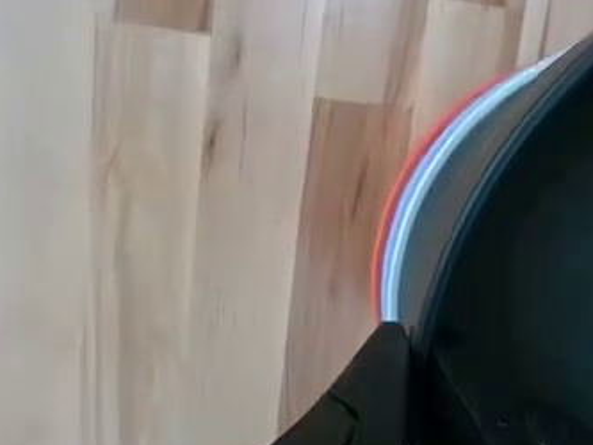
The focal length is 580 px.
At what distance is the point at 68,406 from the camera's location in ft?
0.874

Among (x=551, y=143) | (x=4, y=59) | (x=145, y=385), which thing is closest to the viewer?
(x=551, y=143)

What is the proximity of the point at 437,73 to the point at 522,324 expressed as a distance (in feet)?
0.496

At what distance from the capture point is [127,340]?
0.263 m

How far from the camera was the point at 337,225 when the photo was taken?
260mm

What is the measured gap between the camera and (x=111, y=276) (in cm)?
25.9

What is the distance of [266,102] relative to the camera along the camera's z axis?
0.825 feet

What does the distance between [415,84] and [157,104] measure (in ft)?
0.360

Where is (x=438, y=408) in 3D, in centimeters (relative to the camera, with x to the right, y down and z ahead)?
(2.0, 2.7, 7.9)

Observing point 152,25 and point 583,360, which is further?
point 152,25

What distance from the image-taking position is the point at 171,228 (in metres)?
0.257

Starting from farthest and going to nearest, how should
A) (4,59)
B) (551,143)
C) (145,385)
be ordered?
(145,385)
(4,59)
(551,143)

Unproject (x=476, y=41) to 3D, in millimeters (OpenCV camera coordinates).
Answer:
(80, -80, 252)

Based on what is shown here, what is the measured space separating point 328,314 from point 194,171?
0.087 m

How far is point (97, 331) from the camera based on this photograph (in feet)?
0.859

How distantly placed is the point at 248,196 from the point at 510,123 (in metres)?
0.174

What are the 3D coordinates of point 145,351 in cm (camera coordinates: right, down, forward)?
(-6.6, 5.8, 26.4)

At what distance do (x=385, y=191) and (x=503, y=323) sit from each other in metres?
0.135

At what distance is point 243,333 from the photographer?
10.45 inches

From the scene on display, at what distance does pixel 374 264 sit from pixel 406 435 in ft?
0.648

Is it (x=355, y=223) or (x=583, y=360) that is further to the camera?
(x=355, y=223)

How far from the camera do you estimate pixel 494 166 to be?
0.087m

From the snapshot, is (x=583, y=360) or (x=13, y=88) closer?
(x=583, y=360)
